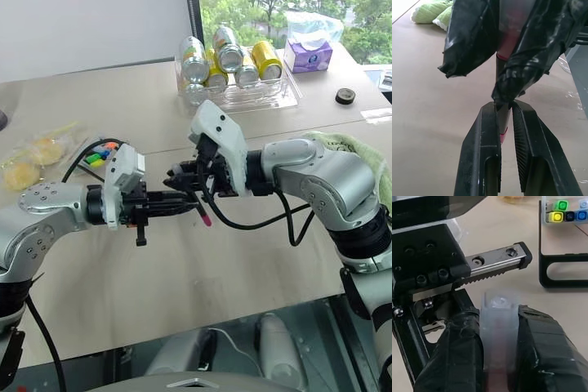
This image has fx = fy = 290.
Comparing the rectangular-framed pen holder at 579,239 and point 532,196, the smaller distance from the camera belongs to the rectangular-framed pen holder at 579,239.
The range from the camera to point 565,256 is 29.5 centimetres.
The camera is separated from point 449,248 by 13.9 centimetres.
